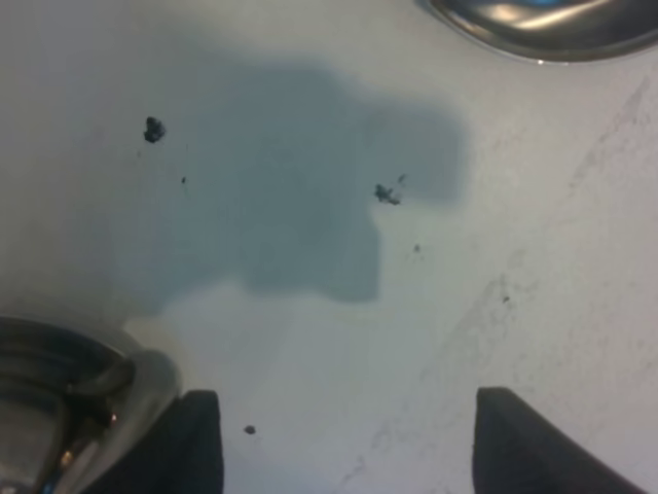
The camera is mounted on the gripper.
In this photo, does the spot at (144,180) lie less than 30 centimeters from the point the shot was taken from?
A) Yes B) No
A
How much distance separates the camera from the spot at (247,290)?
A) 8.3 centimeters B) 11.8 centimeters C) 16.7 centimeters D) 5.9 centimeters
C
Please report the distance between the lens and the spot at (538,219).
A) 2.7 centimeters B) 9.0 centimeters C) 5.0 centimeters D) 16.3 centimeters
D
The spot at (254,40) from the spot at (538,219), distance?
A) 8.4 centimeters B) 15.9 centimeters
A
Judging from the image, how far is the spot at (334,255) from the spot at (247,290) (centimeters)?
2.5 centimeters
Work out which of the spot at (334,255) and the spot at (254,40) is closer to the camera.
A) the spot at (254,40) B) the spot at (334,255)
A
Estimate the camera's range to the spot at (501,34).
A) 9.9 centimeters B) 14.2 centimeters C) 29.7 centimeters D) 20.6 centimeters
B
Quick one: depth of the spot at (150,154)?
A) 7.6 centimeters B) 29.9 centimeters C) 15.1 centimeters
C
